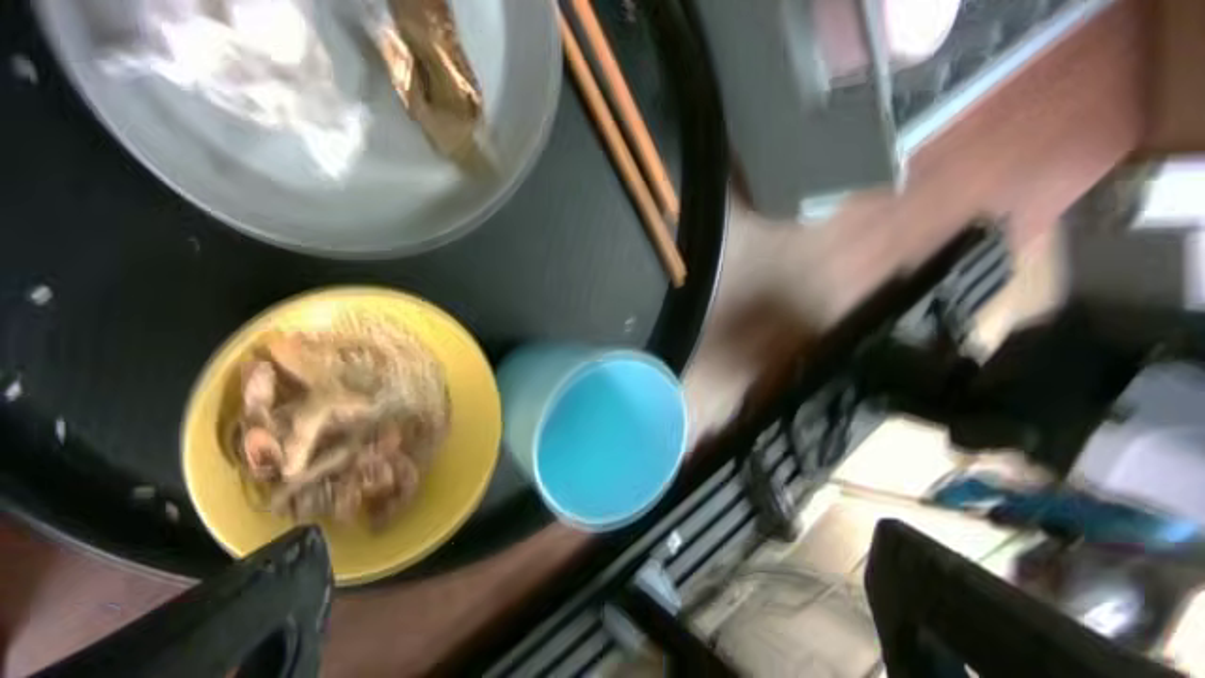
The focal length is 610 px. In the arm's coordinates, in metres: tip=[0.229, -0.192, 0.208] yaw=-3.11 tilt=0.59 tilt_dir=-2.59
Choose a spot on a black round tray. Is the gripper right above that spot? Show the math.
Black round tray: pixel (157, 279)
Where the gripper would land: (371, 343)
Gap right in the picture ~ -0.076 m
Gap up in the picture ~ 0.030 m
Picture right, in the arm's axes = (cos(yaw), sin(yaw)) = (cos(-3.11), sin(-3.11)) = (-1.000, -0.032)
Picture up, in the arm's axes = (-sin(yaw), cos(yaw)) = (0.032, -1.000)
Move = gap right * picture right + gap up * picture up = -0.076 * (-1.000, -0.032) + 0.030 * (0.032, -1.000) = (0.077, -0.028) m
Goal = tip + move = (0.229, -0.192) + (0.077, -0.028) = (0.306, -0.220) m
Distance to move = sqrt(0.077**2 + (-0.028)**2) = 0.082 m
Lined up (within 0.02 m)? 0.082 >= 0.02, so no
